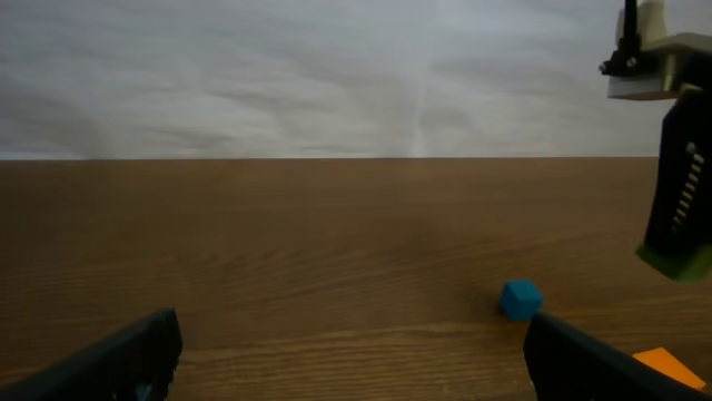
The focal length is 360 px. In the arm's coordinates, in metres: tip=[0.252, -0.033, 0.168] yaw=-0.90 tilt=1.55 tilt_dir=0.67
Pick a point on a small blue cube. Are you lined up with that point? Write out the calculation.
Small blue cube: pixel (523, 299)
Spot straight below the gripper: below the picture
Error right in the picture ≈ 0.159 m
Error up in the picture ≈ 0.191 m
Picture right, in the arm's axes = (cos(yaw), sin(yaw)) = (cos(-0.90), sin(-0.90)) = (0.622, -0.783)
Picture up, in the arm's axes = (-sin(yaw), cos(yaw)) = (0.783, 0.622)
Move = error right × picture right + error up × picture up = 0.159 × (0.622, -0.783) + 0.191 × (0.783, 0.622) = (0.248, -0.006) m
New position = tip + move = (0.252, -0.033) + (0.248, -0.006) = (0.500, -0.039) m
Distance to move = √(0.248² + (-0.006)²) = 0.248 m
Lined up (within 0.02 m)? 0.248 ≥ 0.02, so no
